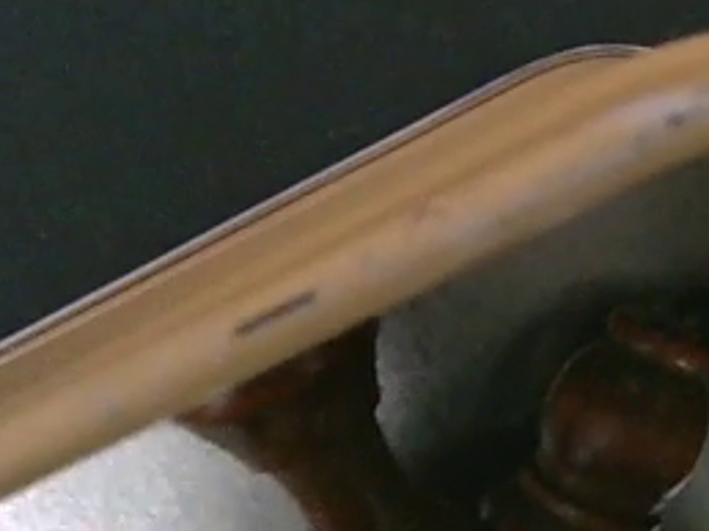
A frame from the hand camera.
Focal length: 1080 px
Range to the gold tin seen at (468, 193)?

~3.7 cm

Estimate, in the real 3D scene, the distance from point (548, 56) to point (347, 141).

~1.8 cm

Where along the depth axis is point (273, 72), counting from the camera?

~9.3 cm

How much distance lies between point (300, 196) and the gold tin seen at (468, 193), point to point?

~5.8 cm

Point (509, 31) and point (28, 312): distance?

~4.8 cm

